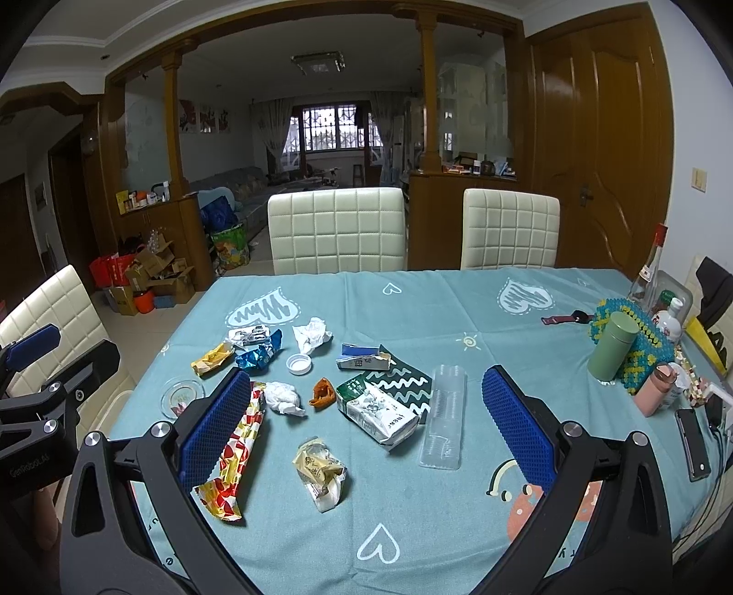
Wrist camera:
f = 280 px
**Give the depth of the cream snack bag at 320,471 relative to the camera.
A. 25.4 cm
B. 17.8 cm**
A

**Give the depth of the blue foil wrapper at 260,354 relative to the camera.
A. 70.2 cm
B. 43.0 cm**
B

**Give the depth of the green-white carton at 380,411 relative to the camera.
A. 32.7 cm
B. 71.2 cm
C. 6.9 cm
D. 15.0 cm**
A

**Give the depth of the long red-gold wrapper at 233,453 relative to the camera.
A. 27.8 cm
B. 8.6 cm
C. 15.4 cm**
A

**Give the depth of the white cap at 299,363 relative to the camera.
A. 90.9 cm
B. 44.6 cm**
B

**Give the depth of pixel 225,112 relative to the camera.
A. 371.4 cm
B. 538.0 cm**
A

